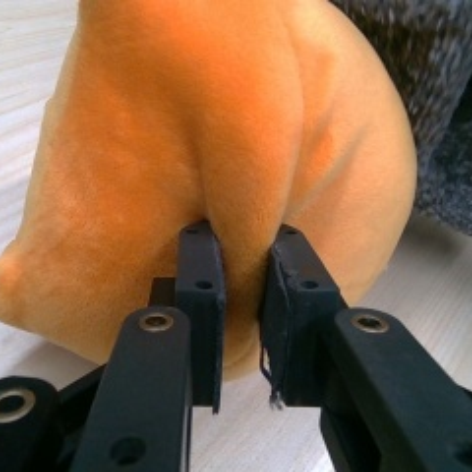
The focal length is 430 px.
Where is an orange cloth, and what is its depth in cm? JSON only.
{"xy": [197, 148], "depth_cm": 9.3}
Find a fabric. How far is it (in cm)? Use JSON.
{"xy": [246, 244], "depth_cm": 9.4}
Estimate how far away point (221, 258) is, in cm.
9.7
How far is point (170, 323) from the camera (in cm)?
7.2
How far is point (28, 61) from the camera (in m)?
0.244
